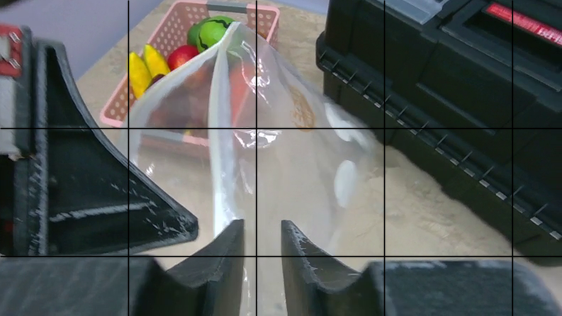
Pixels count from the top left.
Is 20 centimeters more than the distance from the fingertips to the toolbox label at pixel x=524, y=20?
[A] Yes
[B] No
B
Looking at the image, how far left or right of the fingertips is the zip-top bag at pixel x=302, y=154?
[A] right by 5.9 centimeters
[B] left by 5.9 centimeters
A
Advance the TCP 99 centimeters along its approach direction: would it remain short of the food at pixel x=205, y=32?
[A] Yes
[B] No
B
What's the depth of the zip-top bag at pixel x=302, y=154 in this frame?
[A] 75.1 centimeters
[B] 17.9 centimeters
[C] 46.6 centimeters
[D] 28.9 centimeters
C
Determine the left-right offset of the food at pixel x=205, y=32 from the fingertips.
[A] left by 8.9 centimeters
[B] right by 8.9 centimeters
A
